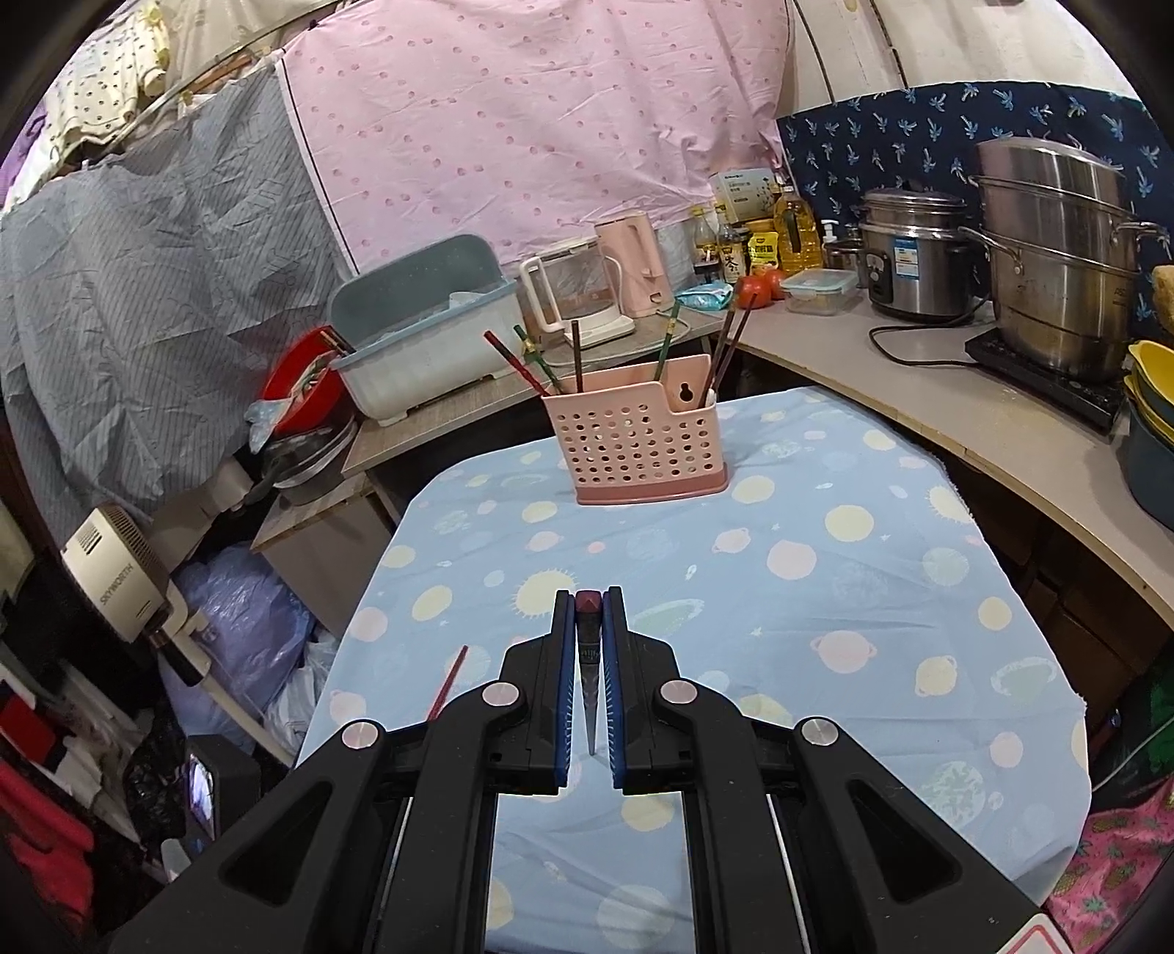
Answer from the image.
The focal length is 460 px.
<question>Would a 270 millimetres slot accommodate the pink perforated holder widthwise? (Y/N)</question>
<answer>Y</answer>
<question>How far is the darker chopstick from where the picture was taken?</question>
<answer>121 millimetres</answer>
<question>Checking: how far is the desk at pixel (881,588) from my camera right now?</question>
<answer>334 millimetres</answer>
